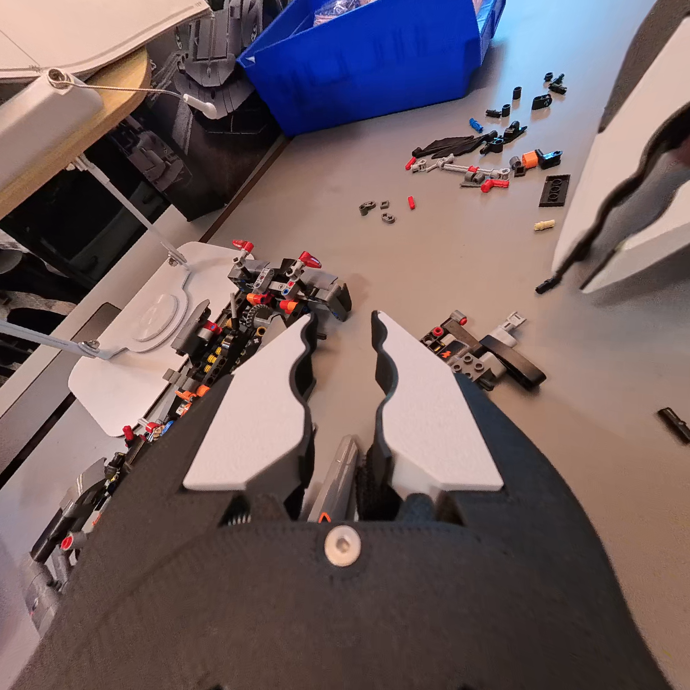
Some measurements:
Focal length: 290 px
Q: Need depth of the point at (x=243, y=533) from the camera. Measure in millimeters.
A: Depth: 51 mm.
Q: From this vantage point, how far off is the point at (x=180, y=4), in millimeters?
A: 218 mm from the camera.
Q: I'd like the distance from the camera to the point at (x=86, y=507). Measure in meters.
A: Close to 0.178 m.
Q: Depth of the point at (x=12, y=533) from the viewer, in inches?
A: I'd estimate 10.1 in.
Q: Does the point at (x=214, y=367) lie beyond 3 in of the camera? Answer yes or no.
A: yes
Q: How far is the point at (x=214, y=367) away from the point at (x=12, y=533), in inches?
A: ~9.9 in
